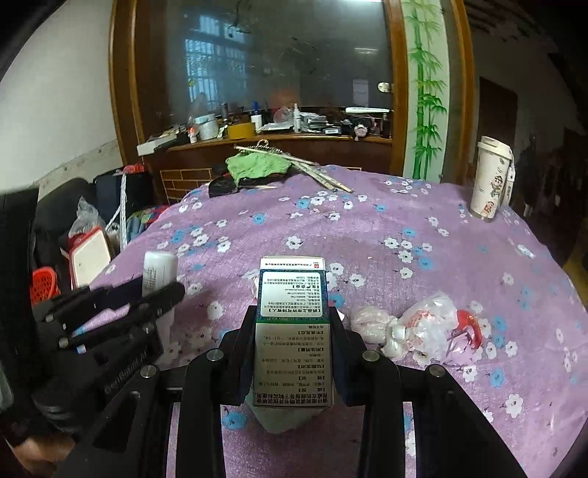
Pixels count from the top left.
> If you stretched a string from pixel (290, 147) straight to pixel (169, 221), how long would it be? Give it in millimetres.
509 mm
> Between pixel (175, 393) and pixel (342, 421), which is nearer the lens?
pixel (175, 393)
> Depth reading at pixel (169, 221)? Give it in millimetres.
396 mm
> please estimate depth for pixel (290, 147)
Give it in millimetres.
726 mm
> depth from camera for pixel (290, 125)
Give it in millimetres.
716 mm
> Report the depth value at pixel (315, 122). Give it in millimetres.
696 mm
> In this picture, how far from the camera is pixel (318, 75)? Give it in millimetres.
666 mm
